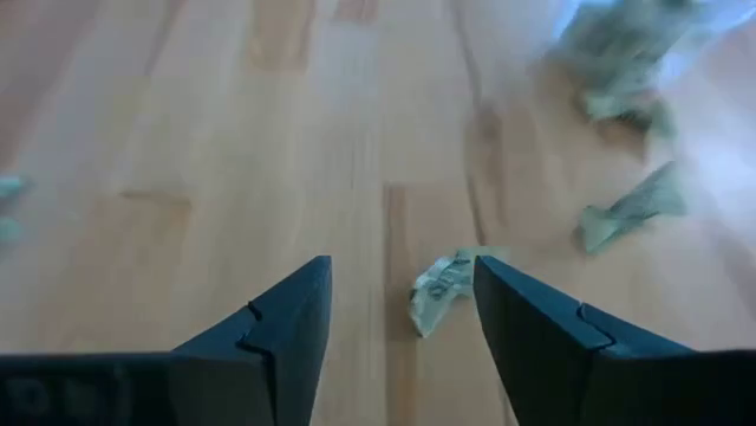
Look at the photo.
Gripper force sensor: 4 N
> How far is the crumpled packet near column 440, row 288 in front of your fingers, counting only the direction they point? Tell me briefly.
Close to 4.1 centimetres.
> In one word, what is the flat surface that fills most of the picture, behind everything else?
Table
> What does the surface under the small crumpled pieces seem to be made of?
It seems to be made of wood.
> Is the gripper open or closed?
The gripper is open, with a gap between its two fingers.
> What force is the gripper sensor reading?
The gripper force sensor reads 4 N.
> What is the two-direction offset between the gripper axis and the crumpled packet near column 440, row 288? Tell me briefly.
1.5 centimetres right and 2.9 centimetres down, roughly.
